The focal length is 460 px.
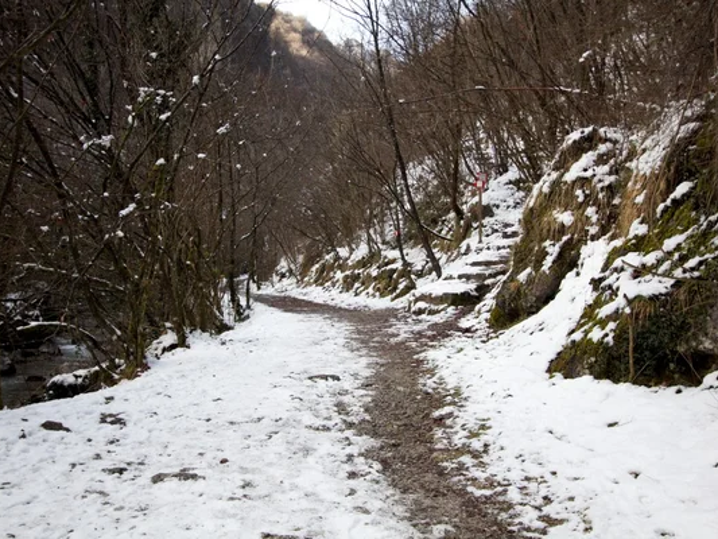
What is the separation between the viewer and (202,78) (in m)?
7.67

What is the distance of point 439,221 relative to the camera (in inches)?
824

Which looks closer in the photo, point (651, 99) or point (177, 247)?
point (651, 99)

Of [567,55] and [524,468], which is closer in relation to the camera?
[524,468]

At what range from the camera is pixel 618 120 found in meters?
6.09

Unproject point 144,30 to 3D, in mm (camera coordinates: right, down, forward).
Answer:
(-3856, -4304, 8144)

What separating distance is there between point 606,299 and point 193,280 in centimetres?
896

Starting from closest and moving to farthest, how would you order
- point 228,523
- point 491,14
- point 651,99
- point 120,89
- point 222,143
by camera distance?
point 228,523
point 651,99
point 120,89
point 491,14
point 222,143

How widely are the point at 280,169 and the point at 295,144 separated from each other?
120 centimetres

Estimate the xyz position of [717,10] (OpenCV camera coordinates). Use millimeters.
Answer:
(2302, -1666, 2957)

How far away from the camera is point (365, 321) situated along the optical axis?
12832mm

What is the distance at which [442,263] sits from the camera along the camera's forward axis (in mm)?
17388

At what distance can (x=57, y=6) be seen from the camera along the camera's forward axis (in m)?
5.86

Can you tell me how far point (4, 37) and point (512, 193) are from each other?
50.7ft

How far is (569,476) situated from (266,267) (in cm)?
4316

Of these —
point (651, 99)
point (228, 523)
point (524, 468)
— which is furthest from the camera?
point (651, 99)

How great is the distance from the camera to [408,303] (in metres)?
13.6

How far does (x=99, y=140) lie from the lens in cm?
688

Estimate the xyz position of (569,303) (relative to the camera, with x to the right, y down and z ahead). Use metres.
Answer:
(2.74, 0.45, 5.99)

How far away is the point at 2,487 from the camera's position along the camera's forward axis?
3.25m

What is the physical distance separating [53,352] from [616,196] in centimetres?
1604

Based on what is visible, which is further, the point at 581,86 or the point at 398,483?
the point at 581,86

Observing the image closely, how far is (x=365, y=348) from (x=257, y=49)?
23.0ft
